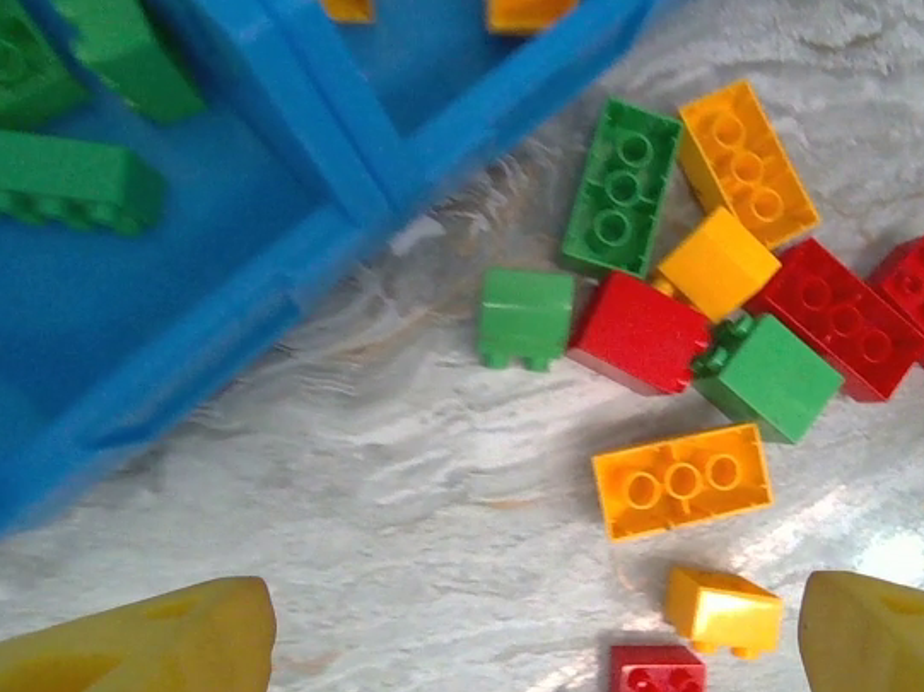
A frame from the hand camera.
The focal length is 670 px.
dist the small green lego @ x=525, y=320 to the larger green lego @ x=118, y=43 (centimetres)	15.5
the small green brick @ x=631, y=158 span across (centimetres)	3.1
the small green brick @ x=631, y=158 max extent (centimetres)	6.6
gripper opening for the small green lego @ x=525, y=320 (centimetres)	3.1
